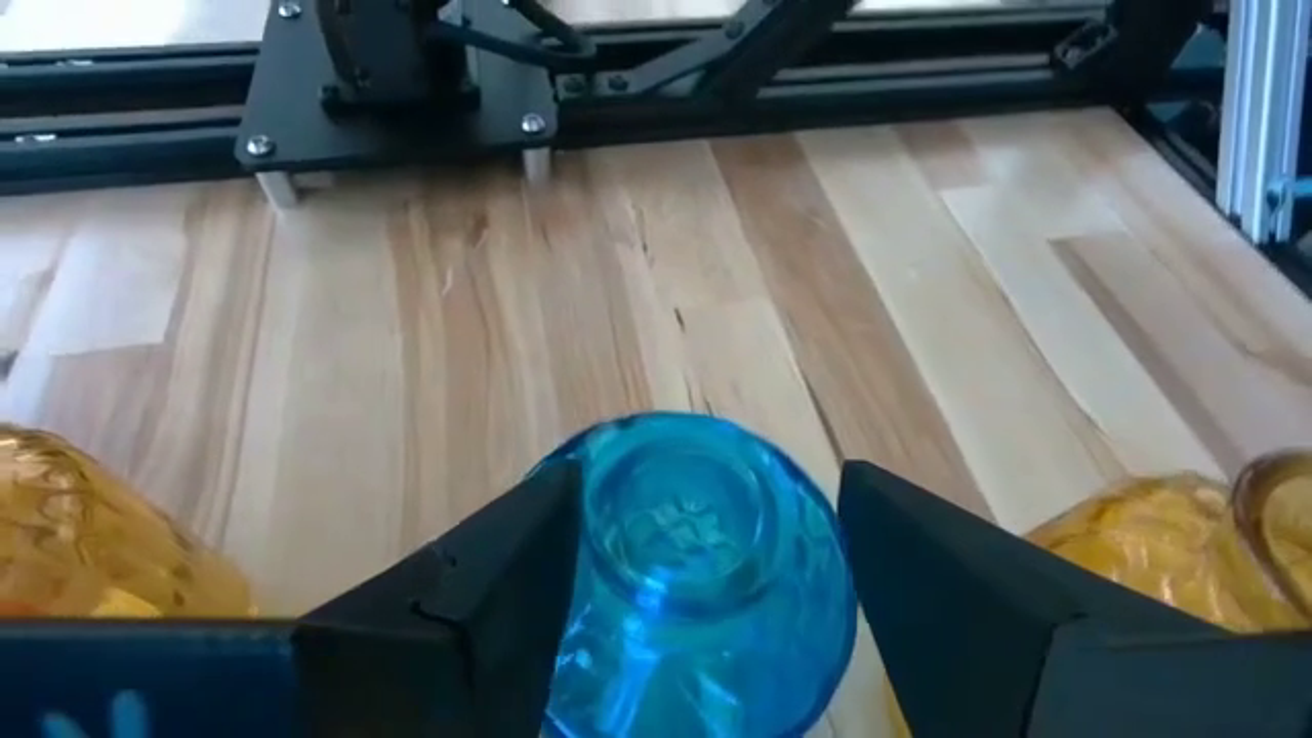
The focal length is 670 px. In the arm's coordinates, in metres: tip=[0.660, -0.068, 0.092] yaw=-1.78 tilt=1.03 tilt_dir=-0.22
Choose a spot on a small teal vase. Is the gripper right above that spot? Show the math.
Small teal vase: at (708, 642)
Where the gripper would land: (721, 489)
Gap right in the picture ≈ -0.003 m
Gap up in the picture ≈ -0.024 m
Picture right, in the arm's axes = (cos(yaw), sin(yaw)) = (cos(-1.78), sin(-1.78)) = (-0.208, -0.978)
Picture up, in the arm's axes = (-sin(yaw), cos(yaw)) = (0.978, -0.208)
Move = gap right × picture right + gap up × picture up = -0.003 × (-0.208, -0.978) + (-0.024) × (0.978, -0.208) = (-0.023, 0.008) m
New position = tip + move = (0.660, -0.068) + (-0.023, 0.008) = (0.637, -0.060) m
Length of the move = √((-0.023)² + 0.008²) = 0.024 m
Lined up (within 0.02 m)? 0.024 ≥ 0.02, so no
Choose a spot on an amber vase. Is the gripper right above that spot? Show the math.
Amber vase: at (103, 560)
Where the gripper would land: (721, 489)
Gap right in the picture ≈ -0.114 m
Gap up in the picture ≈ -0.004 m
Picture right, in the arm's axes = (cos(yaw), sin(yaw)) = (cos(-1.78), sin(-1.78)) = (-0.208, -0.978)
Picture up, in the arm's axes = (-sin(yaw), cos(yaw)) = (0.978, -0.208)
Move = gap right × picture right + gap up × picture up = -0.114 × (-0.208, -0.978) + (-0.004) × (0.978, -0.208) = (0.020, 0.112) m
New position = tip + move = (0.660, -0.068) + (0.020, 0.112) = (0.680, 0.044) m
Length of the move = √(0.020² + 0.112²) = 0.114 m
Lined up (within 0.02 m)? 0.114 ≥ 0.02, so no
